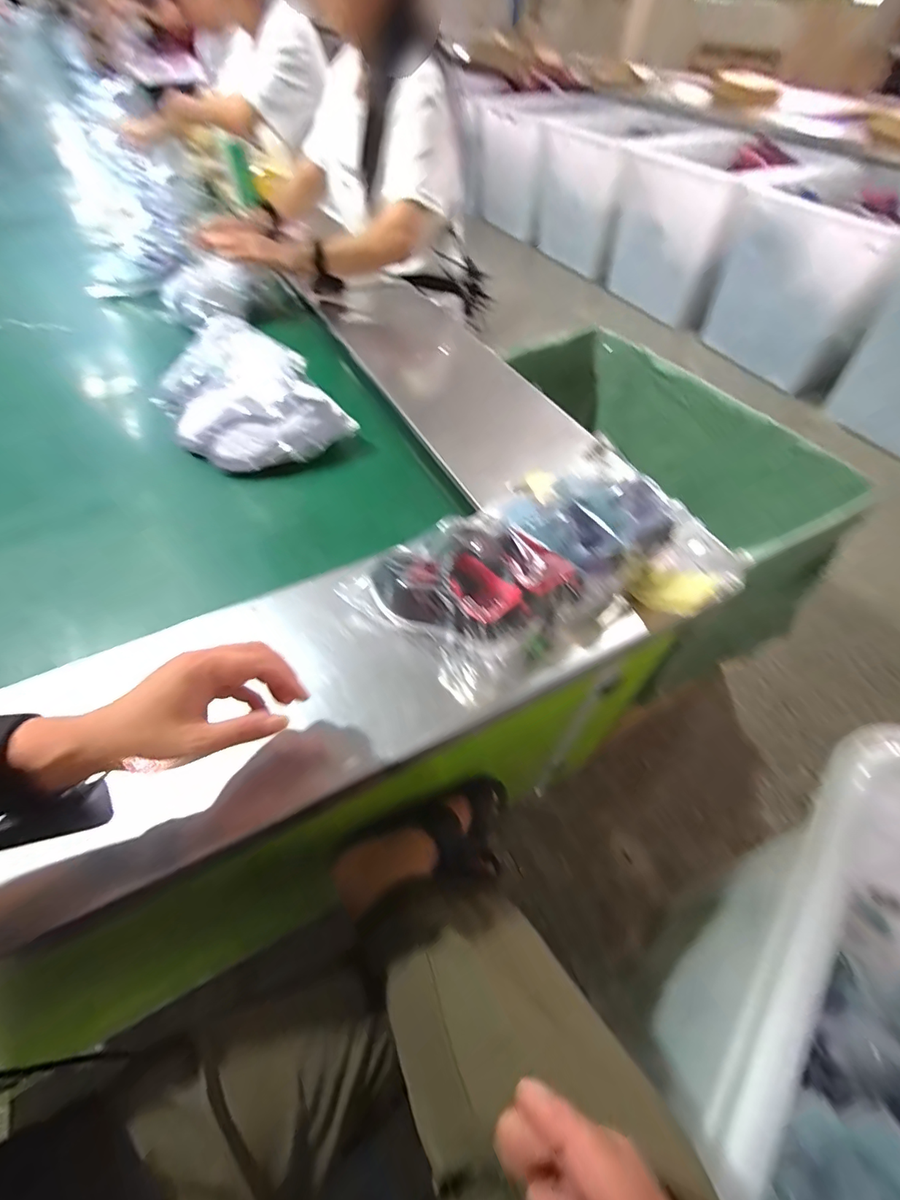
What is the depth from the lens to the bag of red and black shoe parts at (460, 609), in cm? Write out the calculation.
Edges: (397, 545), (534, 666)
Real size across the line of sight ≈ 19.8 cm
Size in pixels = √((534 − 397)² + (666 − 545)²) = 183 px
Focal length ≈ 470 px
Distance = focal length × real size / size in pixels = 470 × 19.8 / 183 = 50.9 cm
